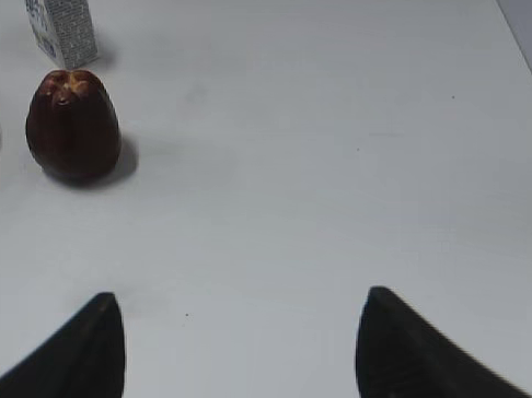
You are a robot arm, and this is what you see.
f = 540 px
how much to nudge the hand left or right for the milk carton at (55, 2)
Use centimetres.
Left by 14.7 cm.
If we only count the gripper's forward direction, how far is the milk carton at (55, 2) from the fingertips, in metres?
About 0.383 m.
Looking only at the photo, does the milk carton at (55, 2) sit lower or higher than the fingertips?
Higher.
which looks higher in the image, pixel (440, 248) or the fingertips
Pixel (440, 248).
